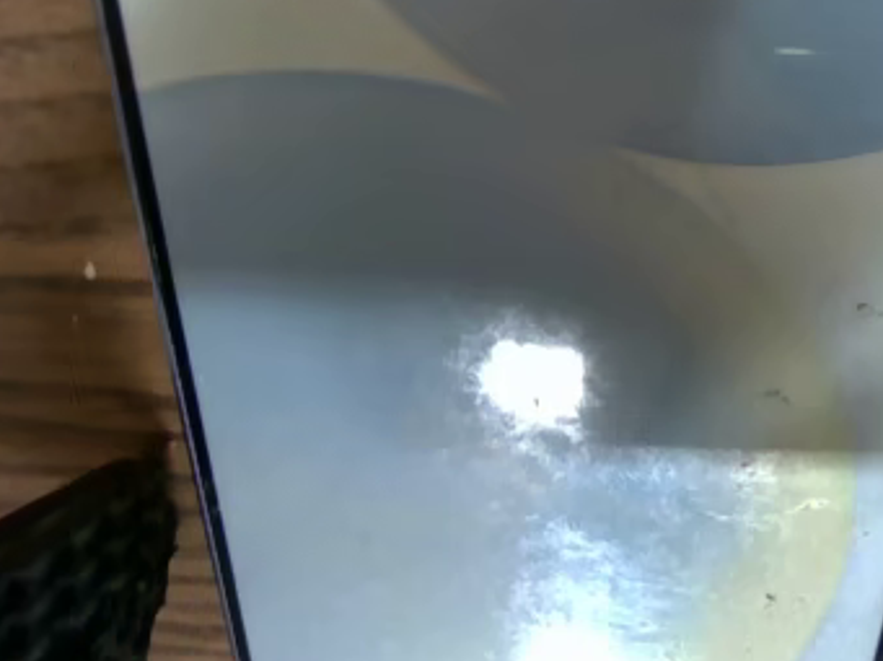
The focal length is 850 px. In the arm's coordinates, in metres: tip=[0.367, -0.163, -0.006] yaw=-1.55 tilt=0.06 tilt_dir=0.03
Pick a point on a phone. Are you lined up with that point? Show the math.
Phone: at (576, 120)
Going straight down, the gripper lands at: (560, 510)
Offset right in the picture ≈ 0.001 m
Offset up in the picture ≈ 0.047 m
Picture right, in the arm's axes = (cos(yaw), sin(yaw)) = (cos(-1.55), sin(-1.55)) = (0.021, -1.000)
Picture up, in the arm's axes = (-sin(yaw), cos(yaw)) = (1.000, 0.021)
Move = offset right × picture right + offset up × picture up = 0.001 × (0.021, -1.000) + 0.047 × (1.000, 0.021) = (0.047, 0.000) m
Goal = tip + move = (0.367, -0.163) + (0.047, 0.000) = (0.414, -0.163) m
Length of the move = √(0.047² + 0.000²) = 0.047 m
Lined up (within 0.02 m)? 0.047 ≥ 0.02, so no
